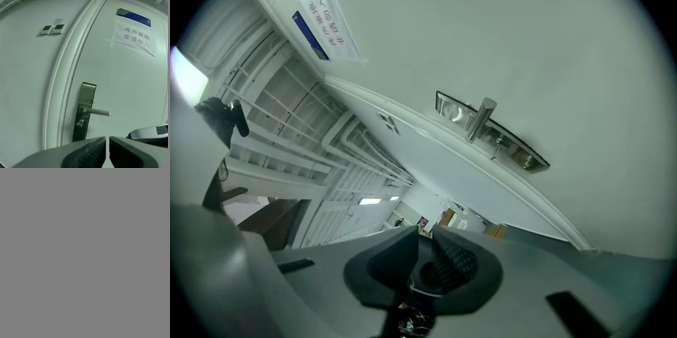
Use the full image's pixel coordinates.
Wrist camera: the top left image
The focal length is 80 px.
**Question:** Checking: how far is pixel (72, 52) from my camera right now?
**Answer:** Around 47.6 centimeters.

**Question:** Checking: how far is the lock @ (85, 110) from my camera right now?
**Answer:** Around 33.1 centimeters.

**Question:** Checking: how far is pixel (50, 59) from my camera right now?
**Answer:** Around 50.9 centimeters.

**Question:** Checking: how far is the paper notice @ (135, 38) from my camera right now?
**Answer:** Around 43.8 centimeters.

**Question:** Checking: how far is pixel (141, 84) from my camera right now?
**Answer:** Around 37.0 centimeters.

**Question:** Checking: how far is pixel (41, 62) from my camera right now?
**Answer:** Around 51.8 centimeters.

